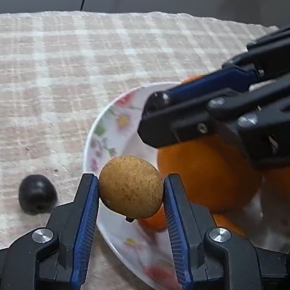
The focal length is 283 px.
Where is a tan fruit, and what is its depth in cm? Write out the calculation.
Position in the image: (131, 186)
Edge pixels: (116, 211), (148, 162)
Span in the image = √((148 - 116)² + (211 - 162)²) = 59 px
True span ≈ 2.5 cm
Depth = focal length × true span / span in the image = 283 × 2.5 / 59 = 12.0 cm
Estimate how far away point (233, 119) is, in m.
0.098
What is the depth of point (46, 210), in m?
0.165
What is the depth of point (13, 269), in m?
0.061
